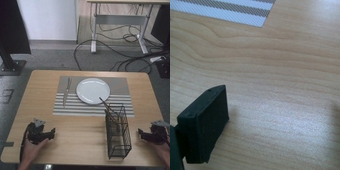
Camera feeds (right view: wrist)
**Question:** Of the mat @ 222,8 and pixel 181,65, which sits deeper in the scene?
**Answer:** My answer is the mat @ 222,8.

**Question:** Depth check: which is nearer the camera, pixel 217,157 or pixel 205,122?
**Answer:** Pretty sure it's pixel 205,122.

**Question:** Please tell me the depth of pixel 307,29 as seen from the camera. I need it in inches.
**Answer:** Roughly 5.5 inches.

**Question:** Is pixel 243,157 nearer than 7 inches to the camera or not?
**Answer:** Yes

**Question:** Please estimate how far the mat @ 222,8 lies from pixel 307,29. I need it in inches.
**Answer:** roughly 3.6 inches

